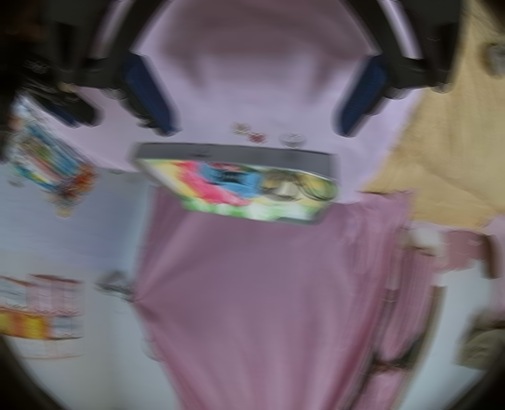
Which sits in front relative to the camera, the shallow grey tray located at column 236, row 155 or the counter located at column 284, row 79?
counter
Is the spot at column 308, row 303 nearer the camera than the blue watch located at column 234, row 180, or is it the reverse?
blue watch located at column 234, row 180
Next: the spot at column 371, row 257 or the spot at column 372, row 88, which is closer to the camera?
spot at column 372, row 88
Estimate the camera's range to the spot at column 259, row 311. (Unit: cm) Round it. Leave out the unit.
93
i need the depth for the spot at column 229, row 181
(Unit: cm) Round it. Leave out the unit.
28
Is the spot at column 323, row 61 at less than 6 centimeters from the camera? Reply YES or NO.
NO.
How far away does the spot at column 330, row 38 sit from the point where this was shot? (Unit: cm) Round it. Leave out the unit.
10
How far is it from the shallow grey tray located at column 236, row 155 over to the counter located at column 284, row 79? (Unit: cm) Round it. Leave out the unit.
12
